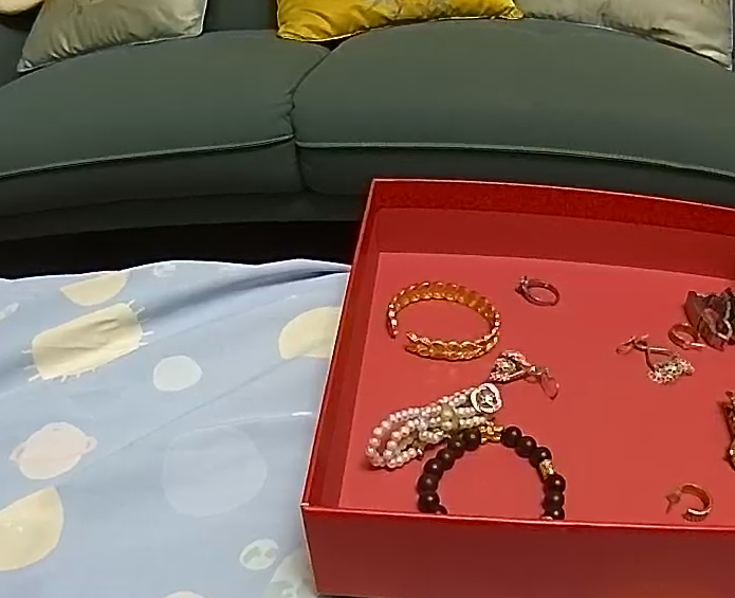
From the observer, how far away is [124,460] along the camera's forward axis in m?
0.262

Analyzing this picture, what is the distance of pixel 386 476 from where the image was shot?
9.81 inches

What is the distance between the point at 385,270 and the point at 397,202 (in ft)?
0.133

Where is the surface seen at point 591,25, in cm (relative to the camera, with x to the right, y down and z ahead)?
(40.3, -51.5, 107.7)

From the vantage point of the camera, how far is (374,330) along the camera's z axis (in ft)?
1.086

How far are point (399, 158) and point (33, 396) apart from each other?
2.041 ft

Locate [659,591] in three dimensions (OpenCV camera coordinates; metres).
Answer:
(0.099, 0.090, 0.186)

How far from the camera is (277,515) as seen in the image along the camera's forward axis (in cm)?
23.9

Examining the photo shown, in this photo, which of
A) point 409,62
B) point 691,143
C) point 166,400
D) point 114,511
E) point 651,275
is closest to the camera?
point 114,511

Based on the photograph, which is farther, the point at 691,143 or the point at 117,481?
the point at 691,143

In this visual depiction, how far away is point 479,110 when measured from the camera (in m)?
0.813

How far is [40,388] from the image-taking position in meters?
0.310

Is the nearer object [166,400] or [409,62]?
[166,400]

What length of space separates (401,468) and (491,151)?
2.080ft

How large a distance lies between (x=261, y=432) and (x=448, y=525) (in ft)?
0.400

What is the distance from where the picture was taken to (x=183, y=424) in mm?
282

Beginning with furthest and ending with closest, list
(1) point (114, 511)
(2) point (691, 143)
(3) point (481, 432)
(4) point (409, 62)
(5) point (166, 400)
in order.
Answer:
(4) point (409, 62) → (2) point (691, 143) → (5) point (166, 400) → (3) point (481, 432) → (1) point (114, 511)

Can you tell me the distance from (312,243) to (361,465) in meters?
0.902

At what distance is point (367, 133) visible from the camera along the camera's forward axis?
0.839 meters

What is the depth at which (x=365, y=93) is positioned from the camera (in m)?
0.849

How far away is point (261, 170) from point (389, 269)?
0.556 m

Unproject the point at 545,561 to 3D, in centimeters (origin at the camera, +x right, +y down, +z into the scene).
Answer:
(5.5, 7.7, 18.2)

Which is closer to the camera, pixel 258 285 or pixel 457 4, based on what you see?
pixel 258 285
